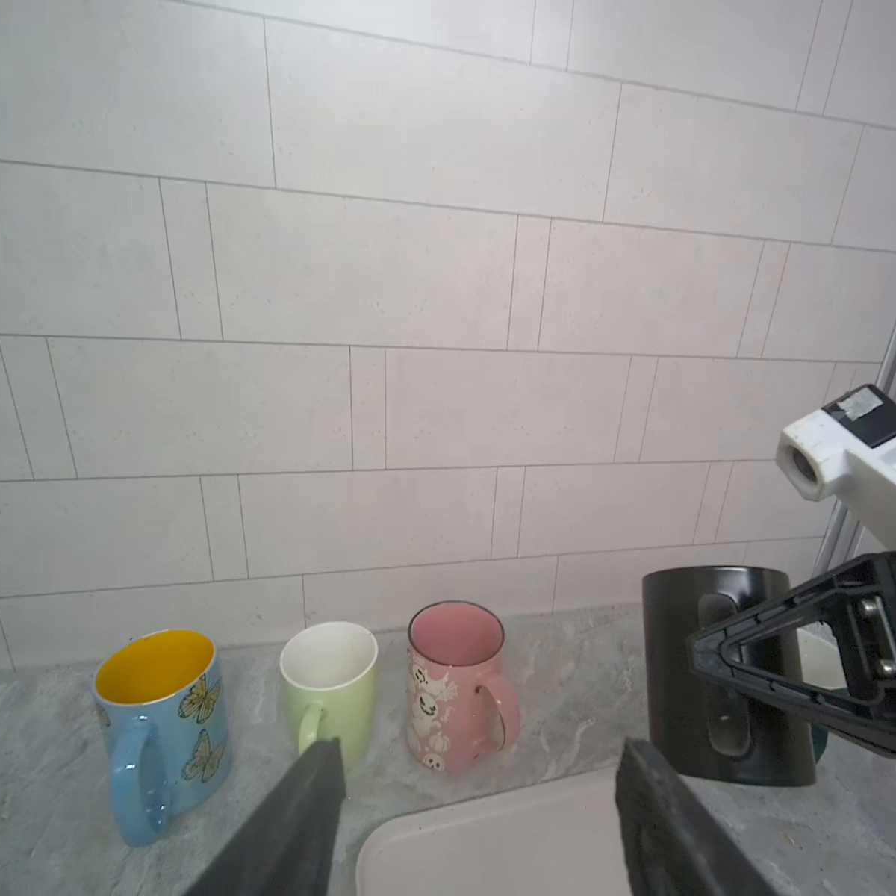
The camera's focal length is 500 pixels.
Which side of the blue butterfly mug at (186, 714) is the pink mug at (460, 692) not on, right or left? left
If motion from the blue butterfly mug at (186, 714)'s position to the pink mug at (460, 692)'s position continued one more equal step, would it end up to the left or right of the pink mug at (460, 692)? right
